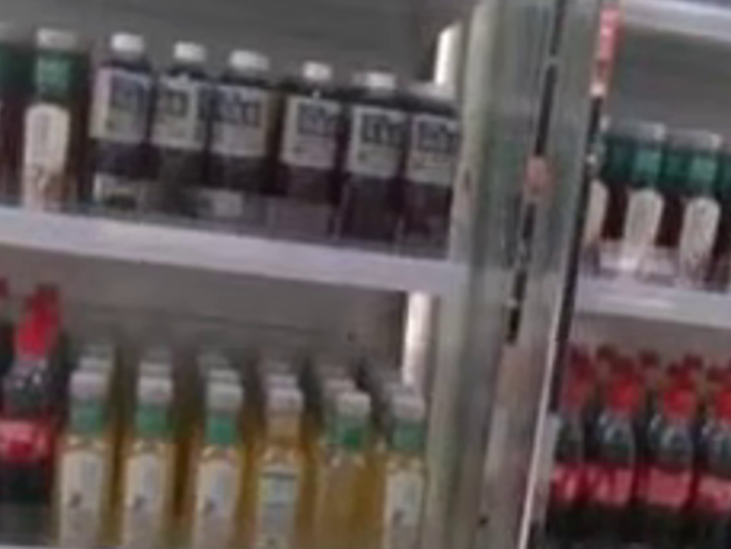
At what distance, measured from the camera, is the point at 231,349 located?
1.356 metres

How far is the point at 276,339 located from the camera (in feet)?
4.679

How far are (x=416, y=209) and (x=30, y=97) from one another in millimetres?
444

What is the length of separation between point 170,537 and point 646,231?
2.165 ft

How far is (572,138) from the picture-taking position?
1074 millimetres

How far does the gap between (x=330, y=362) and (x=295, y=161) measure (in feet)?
0.984

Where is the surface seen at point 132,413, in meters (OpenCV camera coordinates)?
(-0.264, 0.158, 1.180)

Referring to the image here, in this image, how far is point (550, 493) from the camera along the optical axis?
1228 mm

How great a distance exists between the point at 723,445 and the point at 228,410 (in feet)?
1.979

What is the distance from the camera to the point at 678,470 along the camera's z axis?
1268 millimetres

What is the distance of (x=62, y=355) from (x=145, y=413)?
151mm

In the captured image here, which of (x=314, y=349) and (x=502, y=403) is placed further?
(x=314, y=349)

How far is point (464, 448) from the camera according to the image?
1160mm

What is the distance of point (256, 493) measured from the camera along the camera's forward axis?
1161 millimetres

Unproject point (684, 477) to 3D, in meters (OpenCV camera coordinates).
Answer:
(0.385, 0.247, 1.270)

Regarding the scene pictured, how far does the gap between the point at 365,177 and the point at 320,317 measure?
1.128ft

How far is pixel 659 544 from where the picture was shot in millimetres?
1274

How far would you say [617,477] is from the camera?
1252mm

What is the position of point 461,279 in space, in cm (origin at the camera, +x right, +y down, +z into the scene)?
(10.6, 0.7, 118.3)
